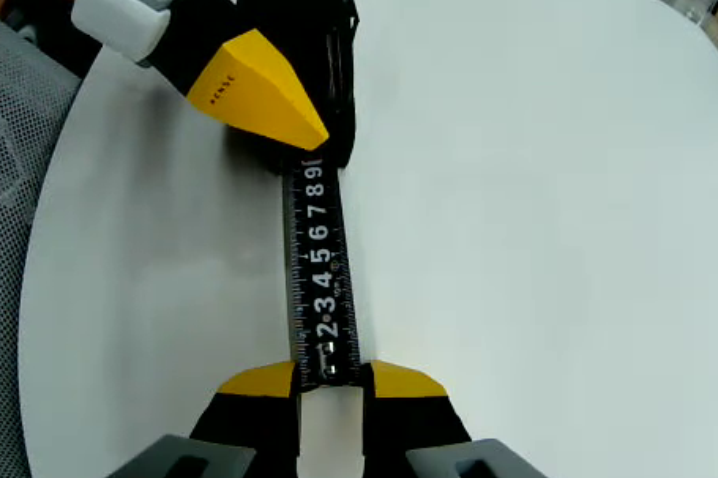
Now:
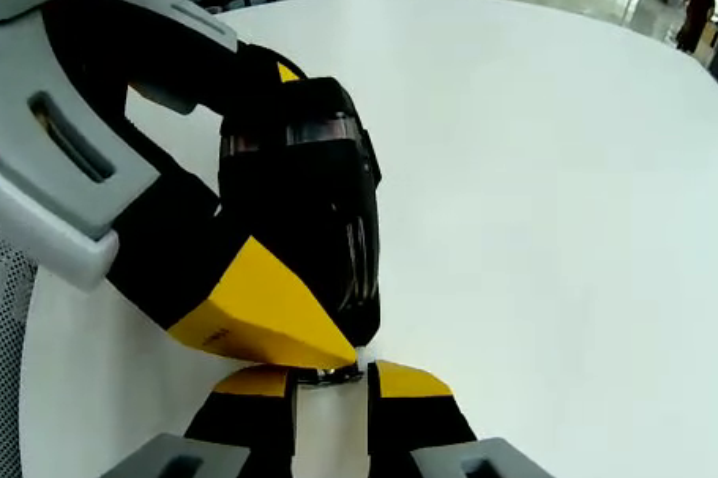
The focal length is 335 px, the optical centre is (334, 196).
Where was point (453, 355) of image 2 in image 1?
[425, 186]
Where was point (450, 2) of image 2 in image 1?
out of view
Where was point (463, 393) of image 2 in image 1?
[433, 221]
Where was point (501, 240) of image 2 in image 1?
[471, 103]
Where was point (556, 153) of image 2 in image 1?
[530, 51]
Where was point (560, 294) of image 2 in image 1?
[527, 155]
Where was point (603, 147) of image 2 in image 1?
[579, 56]
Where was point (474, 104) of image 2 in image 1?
[458, 7]
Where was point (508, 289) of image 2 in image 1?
[477, 141]
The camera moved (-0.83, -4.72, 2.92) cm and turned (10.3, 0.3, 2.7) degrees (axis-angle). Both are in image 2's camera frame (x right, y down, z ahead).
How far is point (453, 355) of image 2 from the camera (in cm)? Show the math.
In image 1: (425, 186)
Lens distortion: too large to triangulate
Depth ≈ 12.6 cm
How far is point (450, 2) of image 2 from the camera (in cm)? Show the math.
In image 1: out of view, so can't triangulate
Depth ≈ 35.0 cm
